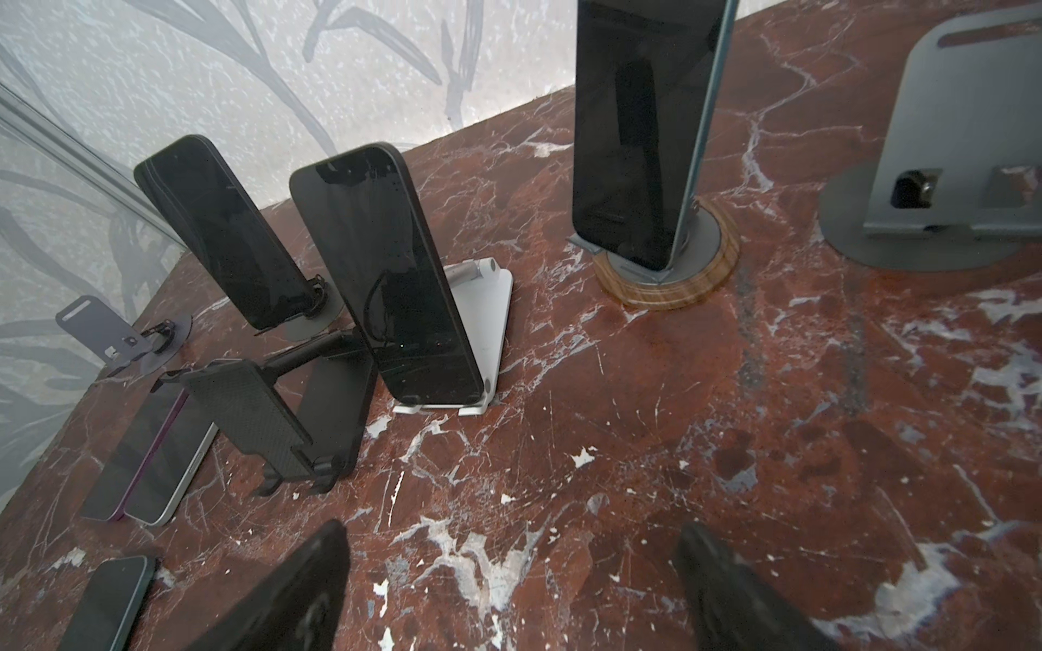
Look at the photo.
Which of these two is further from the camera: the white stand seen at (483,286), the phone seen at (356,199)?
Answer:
the white stand
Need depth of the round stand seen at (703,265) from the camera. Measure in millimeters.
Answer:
229 mm
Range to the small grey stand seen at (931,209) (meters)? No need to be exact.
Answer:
0.17 m
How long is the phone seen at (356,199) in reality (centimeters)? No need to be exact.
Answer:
14 cm
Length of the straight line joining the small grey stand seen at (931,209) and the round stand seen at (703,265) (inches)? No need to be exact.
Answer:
4 in
